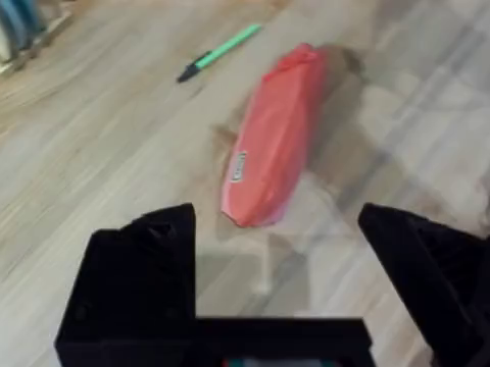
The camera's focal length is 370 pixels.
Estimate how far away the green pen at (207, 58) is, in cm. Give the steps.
Real size ≈ 14.6 cm
Opposite edges: (177, 79), (260, 24)
Size in the image = √((260 − 177)² + (79 − 24)²) = 100 px
Distance from the camera = focal length × real size / size in the image = 370 × 14.6 / 100 = 54.0 cm
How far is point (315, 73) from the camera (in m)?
0.42
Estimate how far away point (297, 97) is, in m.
0.41
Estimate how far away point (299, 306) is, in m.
0.44
